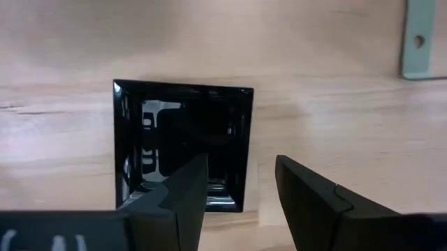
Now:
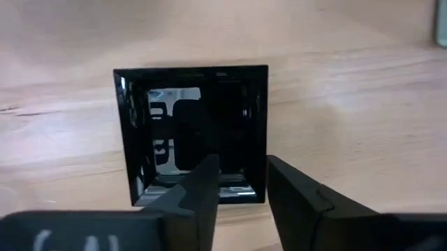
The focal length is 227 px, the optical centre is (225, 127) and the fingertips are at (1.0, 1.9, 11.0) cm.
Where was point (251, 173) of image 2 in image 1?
[231, 184]
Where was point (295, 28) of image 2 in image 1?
[280, 53]
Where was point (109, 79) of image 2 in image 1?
[108, 85]
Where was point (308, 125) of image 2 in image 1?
[287, 140]
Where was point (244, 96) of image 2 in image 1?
[231, 113]
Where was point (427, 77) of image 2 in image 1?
[396, 103]
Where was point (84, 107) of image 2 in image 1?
[81, 110]
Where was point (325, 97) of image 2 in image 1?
[303, 115]
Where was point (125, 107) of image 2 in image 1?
[120, 114]
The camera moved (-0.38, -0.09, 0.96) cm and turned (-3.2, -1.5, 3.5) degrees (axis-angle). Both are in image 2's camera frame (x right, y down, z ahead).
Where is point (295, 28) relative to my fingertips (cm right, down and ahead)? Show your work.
In image 1: (280, 53)
Lens distortion: small
With the camera's turn undone = (280, 53) rotated by (3.2, 1.5, -3.5) degrees = (282, 35)
Shift in x = 282 - 295 = -13 px
Pixels from centre = 282 - 225 = 57 px
Depth = (focal length × move right - pixels from centre × move ahead) / shift = (227 × (-0.38) - 57 × 0.96) / (-13) = (-86.26 - 54.72) / (-13) = -140.98 / (-13) = 10.8 cm
Right of the camera = (x - centre x) × depth / focal length = (295 - 225) × 10.8 / 227 = 3.3 cm
Down from the camera = (y - centre y) × depth / focal length = (28 - 127) × 10.8 / 227 = -4.7 cm
From the fingertips = (right, down, depth) - fingertips = (3.3, -4.7, 10.8) - (1.0, 1.9, 11.0) = (2.3, -6.6, -0.2) cm
Would closing now pinch that exact spot? no
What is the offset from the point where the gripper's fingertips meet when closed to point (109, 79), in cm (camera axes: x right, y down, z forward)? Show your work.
In image 1: (108, 85)
Lens distortion: small
With the camera's turn undone = (108, 85) rotated by (3.2, 1.5, -3.5) degrees = (111, 79)
Shift in x = 111 - 109 = 2 px, too small to triangulate
Estimated depth ≈ 10.8 cm
Right of the camera = (x - centre x) × depth / focal length = (109 - 225) × 10.8 / 227 = -5.5 cm
Down from the camera = (y - centre y) × depth / focal length = (79 - 127) × 10.8 / 227 = -2.3 cm
From the fingertips = (right, down, depth) - fingertips = (-5.5, -2.3, 10.8) - (1.0, 1.9, 11.0) = (-6.5, -4.2, -0.2) cm
Would closing now pinch that exact spot? no
